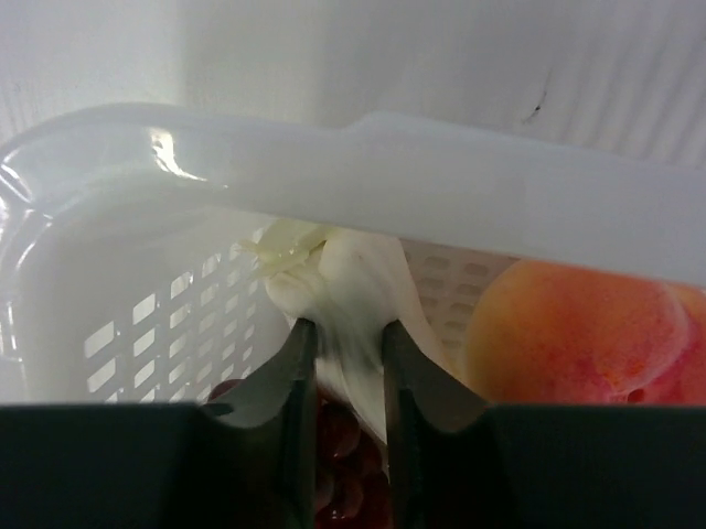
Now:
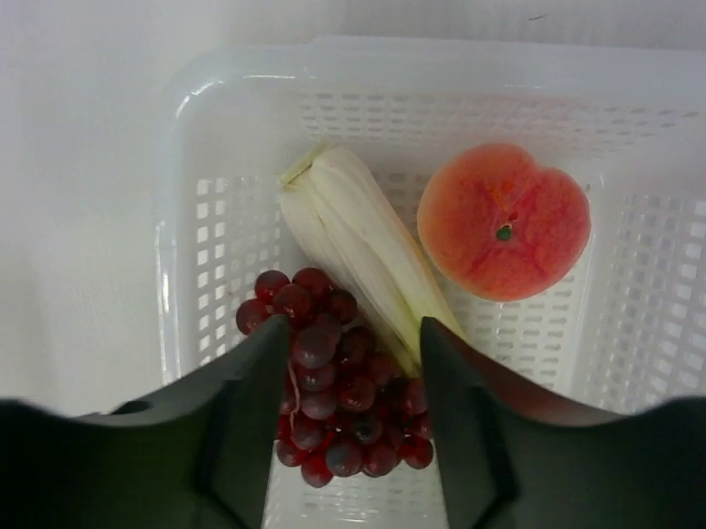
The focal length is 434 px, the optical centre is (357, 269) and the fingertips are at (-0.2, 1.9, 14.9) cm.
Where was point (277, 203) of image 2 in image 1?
[255, 276]
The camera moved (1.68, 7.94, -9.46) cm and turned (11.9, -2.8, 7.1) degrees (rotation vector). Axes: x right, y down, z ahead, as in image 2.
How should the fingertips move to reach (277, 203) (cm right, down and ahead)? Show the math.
In image 1: (255, 276)
Lens distortion: small
Corrected for the turn = (255, 276) rotated by (-11.9, 2.8, -7.1) degrees = (282, 379)
Disparity in y = 379 - 203 = 176 px
Pixels from centre = 379 - 269 = 110 px
Depth = (focal length * move down - pixels from centre * move ahead) / disparity = (434 * 7.94 - 110 * (-9.46)) / 176 = (3445.96 - (-1040.6)) / 176 = 4486.56 / 176 = 25.5 cm
Right of the camera = (x - centre x) * depth / focal length = (277 - 357) * 25.5 / 434 = -4.7 cm
Down from the camera = (y - centre y) * depth / focal length = (203 - 269) * 25.5 / 434 = -3.9 cm
Offset = (right, down, depth) - fingertips = (-4.7, -3.9, 25.5) - (-0.2, 1.9, 14.9) = (-4.5, -5.8, 10.6) cm
If I closed now, would that point be between the fingertips? no
